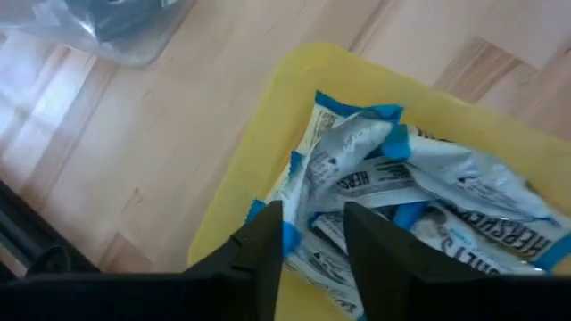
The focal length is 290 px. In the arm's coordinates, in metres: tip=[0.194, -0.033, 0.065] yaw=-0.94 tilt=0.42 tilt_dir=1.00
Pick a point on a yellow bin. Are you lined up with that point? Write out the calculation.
Yellow bin: pixel (319, 67)
Where the gripper would land: (319, 204)
Gap right in the picture ≈ -0.001 m
Gap up in the picture ≈ 0.086 m
Picture right, in the arm's axes = (cos(yaw), sin(yaw)) = (cos(-0.94), sin(-0.94)) = (0.590, -0.808)
Picture up, in the arm's axes = (-sin(yaw), cos(yaw)) = (0.808, 0.590)
Move = gap right × picture right + gap up × picture up = -0.001 × (0.590, -0.808) + 0.086 × (0.808, 0.590) = (0.069, 0.052) m
New position = tip + move = (0.194, -0.033) + (0.069, 0.052) = (0.263, 0.019) m
Distance to move = √(0.069² + 0.052²) = 0.086 m
Lined up (within 0.02 m)? 0.086 ≥ 0.02, so no
